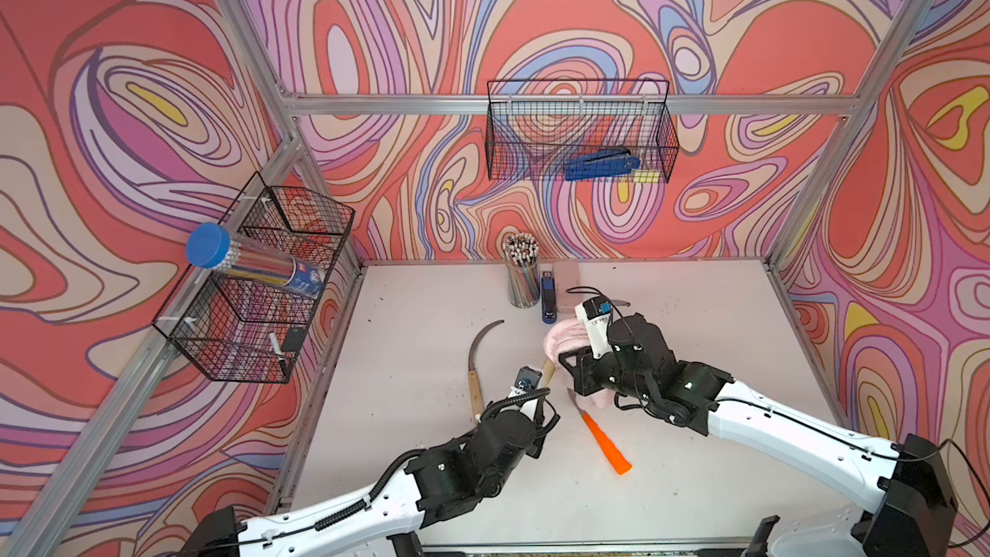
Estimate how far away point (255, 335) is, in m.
0.759
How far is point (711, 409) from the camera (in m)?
0.524
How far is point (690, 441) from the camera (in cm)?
90.1
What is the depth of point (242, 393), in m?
0.814
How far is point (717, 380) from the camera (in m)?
0.560
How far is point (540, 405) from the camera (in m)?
0.719
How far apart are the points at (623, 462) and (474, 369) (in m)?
0.380
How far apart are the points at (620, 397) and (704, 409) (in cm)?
16.3
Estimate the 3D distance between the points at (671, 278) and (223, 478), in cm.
106.8
